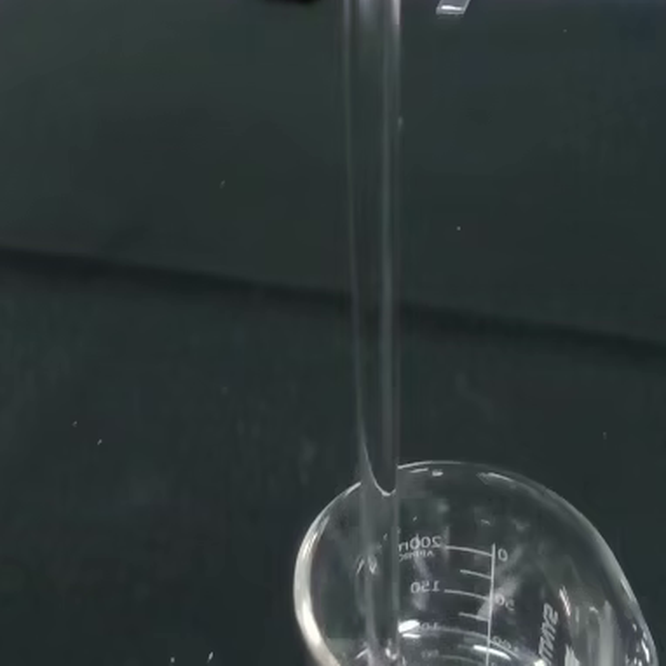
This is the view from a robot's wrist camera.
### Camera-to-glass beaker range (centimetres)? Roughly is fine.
25

